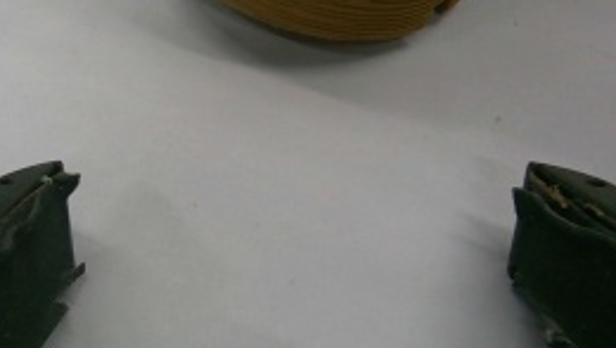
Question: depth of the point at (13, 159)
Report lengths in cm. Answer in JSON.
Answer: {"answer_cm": 10.7}

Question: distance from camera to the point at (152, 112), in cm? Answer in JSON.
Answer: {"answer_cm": 11.6}

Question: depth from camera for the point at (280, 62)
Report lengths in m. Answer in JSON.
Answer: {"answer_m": 0.127}

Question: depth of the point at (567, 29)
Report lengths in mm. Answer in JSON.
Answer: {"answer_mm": 142}

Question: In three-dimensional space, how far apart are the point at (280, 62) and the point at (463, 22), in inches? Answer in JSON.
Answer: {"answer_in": 2.0}

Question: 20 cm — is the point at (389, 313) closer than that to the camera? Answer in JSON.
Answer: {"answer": true}

